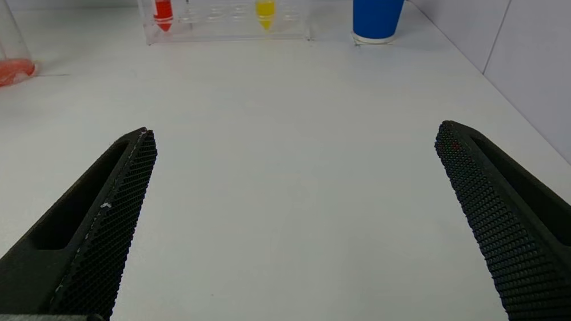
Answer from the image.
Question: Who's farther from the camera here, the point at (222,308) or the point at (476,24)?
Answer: The point at (476,24)

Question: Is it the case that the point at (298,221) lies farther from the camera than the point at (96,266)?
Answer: Yes

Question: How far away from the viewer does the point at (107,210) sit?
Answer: 8.7 centimetres

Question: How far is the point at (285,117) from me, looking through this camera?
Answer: 38.1 centimetres

